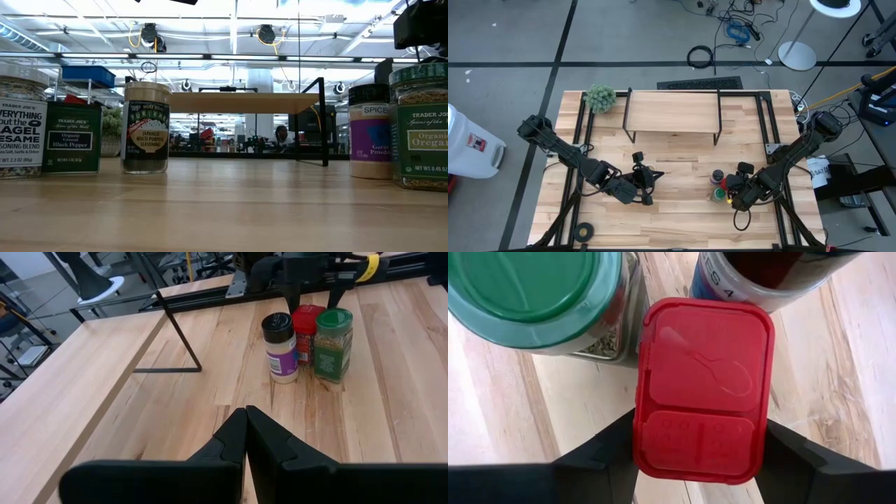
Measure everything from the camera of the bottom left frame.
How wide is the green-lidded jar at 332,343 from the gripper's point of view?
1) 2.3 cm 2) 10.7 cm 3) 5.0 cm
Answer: 3)
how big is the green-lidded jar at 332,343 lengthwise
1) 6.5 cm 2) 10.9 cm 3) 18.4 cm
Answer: 2)
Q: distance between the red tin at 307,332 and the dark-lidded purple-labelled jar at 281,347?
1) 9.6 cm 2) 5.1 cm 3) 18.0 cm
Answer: 2)
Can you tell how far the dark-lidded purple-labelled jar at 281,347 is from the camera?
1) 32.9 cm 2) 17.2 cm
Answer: 1)
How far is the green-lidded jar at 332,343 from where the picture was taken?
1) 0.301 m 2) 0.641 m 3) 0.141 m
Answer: 1)
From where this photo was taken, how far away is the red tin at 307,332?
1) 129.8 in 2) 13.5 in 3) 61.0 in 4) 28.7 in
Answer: 2)
